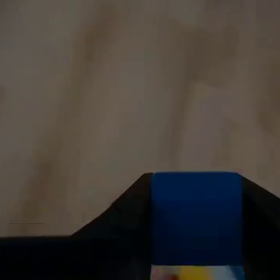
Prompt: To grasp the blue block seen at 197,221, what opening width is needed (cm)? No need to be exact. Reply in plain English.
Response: Width-wise, the blue block seen at 197,221 comes in at 3 centimeters.

